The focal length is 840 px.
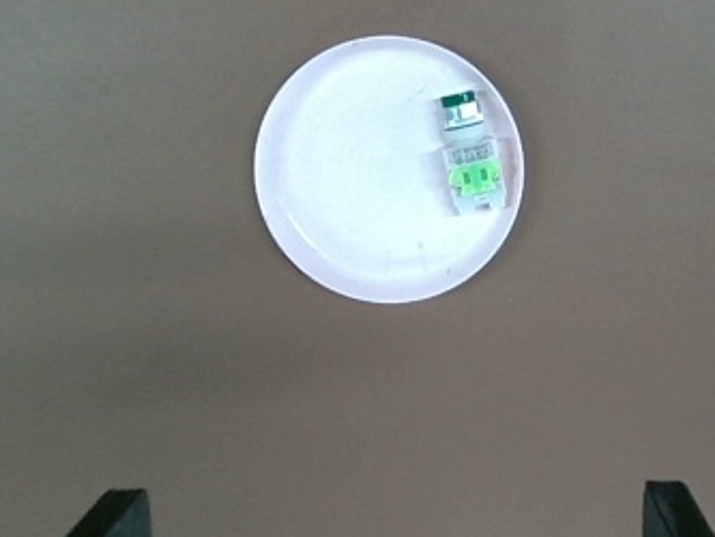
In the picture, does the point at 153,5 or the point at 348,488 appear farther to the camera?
the point at 348,488

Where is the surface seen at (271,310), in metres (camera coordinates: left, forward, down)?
(0.060, 0.619, 0.029)

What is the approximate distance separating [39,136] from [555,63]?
0.365 m

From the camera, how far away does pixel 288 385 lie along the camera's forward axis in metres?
0.631

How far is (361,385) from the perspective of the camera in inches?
24.62

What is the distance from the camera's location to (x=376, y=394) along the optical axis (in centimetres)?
62.6

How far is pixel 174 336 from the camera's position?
63.1 centimetres

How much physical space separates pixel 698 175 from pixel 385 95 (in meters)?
0.228

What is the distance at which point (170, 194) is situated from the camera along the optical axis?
1.990ft

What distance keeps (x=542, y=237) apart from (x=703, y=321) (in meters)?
0.134

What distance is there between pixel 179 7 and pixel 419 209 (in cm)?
21.7

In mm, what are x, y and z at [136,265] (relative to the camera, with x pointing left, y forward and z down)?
(157, 622, -4)

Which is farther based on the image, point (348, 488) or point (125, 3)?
point (348, 488)

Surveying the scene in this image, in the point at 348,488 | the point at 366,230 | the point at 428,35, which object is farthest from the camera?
the point at 348,488

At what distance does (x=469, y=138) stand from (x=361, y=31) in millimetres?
106

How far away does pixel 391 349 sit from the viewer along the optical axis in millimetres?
616

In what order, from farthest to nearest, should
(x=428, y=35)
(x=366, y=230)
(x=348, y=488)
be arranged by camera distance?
(x=348, y=488) → (x=366, y=230) → (x=428, y=35)

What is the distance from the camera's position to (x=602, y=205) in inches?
22.61

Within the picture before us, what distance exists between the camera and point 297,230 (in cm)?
60.0

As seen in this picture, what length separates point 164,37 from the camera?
0.581 m

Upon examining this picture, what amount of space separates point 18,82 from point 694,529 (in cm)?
57.8

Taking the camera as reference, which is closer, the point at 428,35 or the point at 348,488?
the point at 428,35

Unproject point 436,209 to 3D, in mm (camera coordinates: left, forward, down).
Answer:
(-57, 587, -42)
